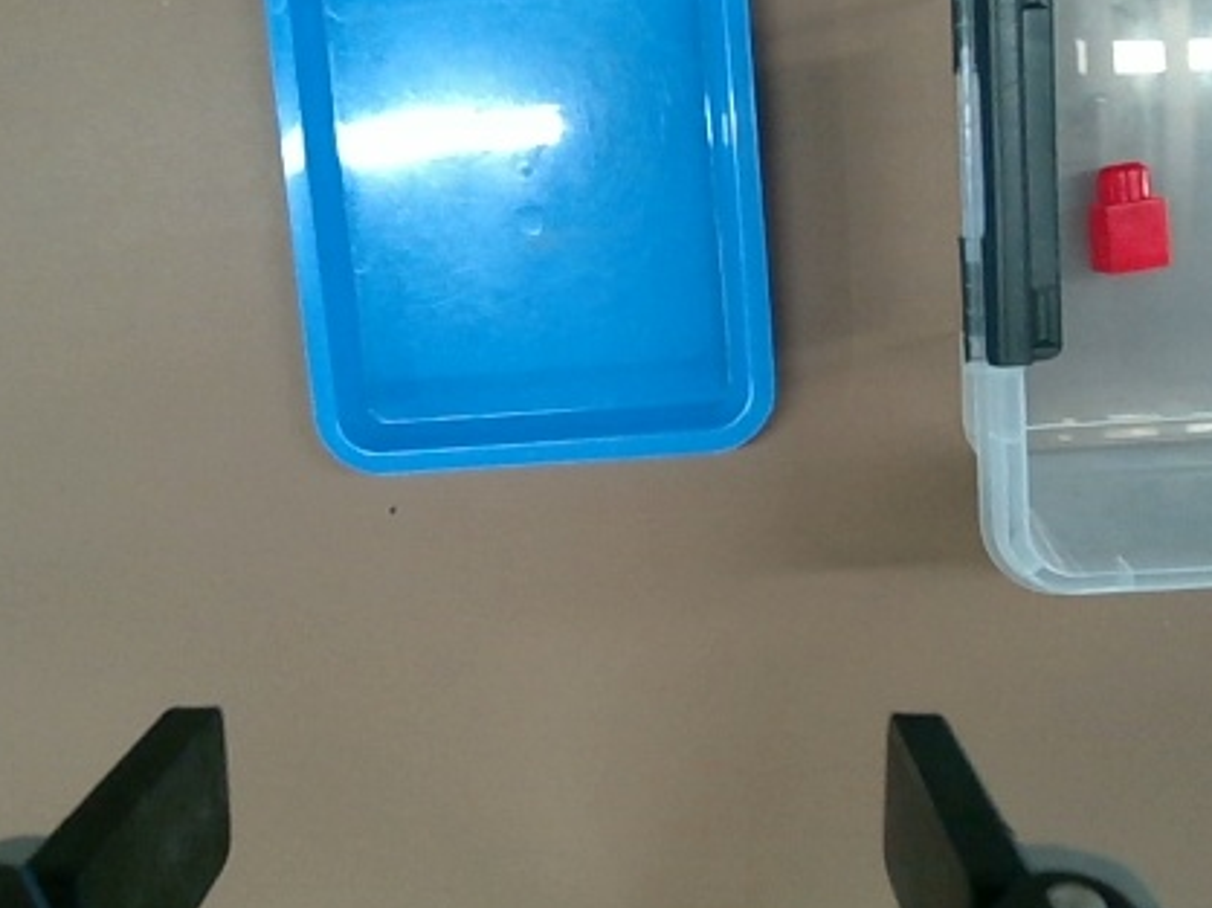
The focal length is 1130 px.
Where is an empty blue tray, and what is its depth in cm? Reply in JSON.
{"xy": [514, 201], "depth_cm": 64.6}
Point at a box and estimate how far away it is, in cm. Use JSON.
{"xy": [995, 488], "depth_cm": 48.5}
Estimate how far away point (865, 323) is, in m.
0.643
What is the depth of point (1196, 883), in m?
0.675
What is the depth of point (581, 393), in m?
0.659
